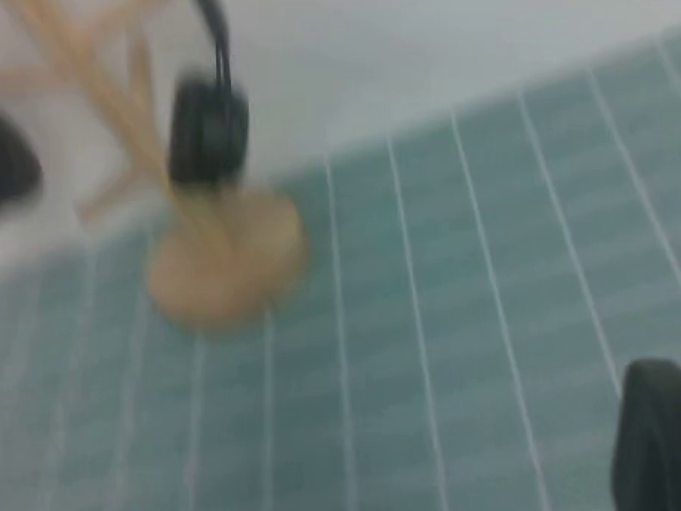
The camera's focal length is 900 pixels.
**Guess how far the spot at pixel column 632, row 155 is from the lens.**
43.8 cm.

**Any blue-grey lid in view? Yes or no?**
No.

**Give the depth of the stand at column 225, row 268 relative to the camera.**
45.6 cm.

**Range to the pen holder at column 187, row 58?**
Not in the image.

